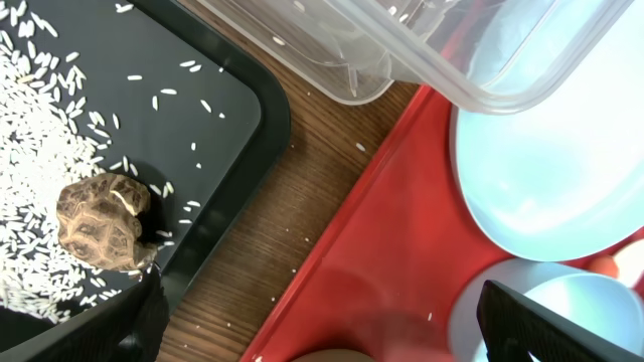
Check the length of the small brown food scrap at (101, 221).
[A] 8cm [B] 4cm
B

